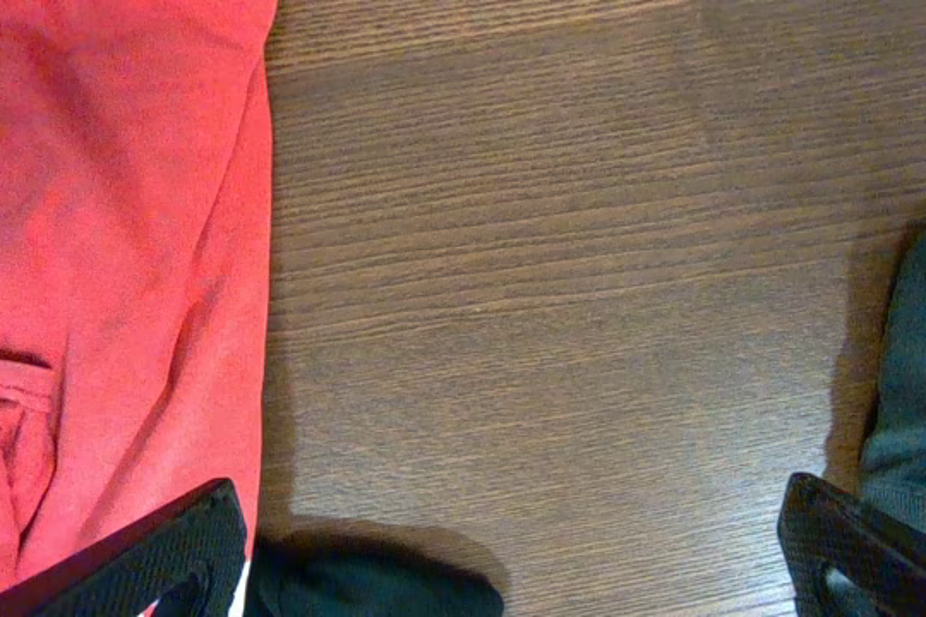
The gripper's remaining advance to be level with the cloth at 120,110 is thirteen centimetres.
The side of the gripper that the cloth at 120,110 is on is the left.
